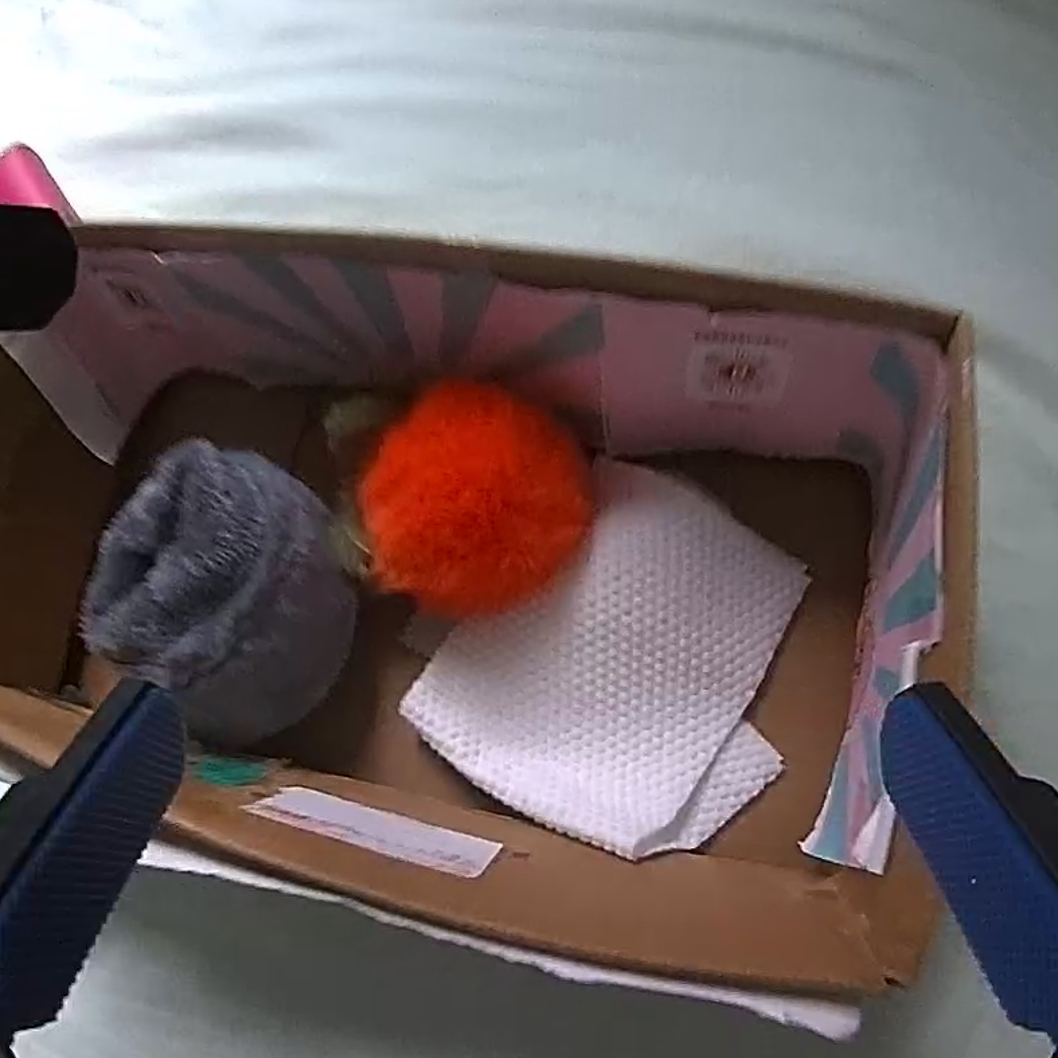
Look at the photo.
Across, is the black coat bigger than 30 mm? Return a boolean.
The camera can't see the black coat from here.
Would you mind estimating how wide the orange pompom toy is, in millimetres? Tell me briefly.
Around 65 mm across.
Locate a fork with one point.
The camera can't see the fork from here.
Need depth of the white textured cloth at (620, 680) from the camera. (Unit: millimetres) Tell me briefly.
Roughly 225 mm.
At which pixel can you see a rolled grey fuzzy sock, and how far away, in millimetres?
(215, 597), 209 mm
